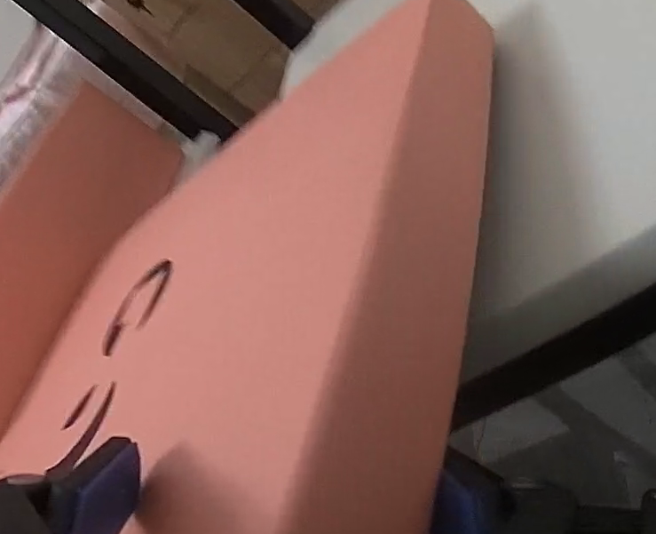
What's the range from the camera to the spot at 604,2?
[A] 23 cm
[B] 66 cm
[C] 39 cm
[A] 23 cm
How much greater is the camera distance to the spot at 147,104 than to the spot at 547,60?
[A] 18 cm
[B] 34 cm
[C] 10 cm
[B] 34 cm
Let me know the depth of the spot at 3,11.
[A] 53 cm
[B] 37 cm
[A] 53 cm
How far does the camera sit from the spot at 637,51?
[A] 42 cm
[B] 20 cm
[B] 20 cm
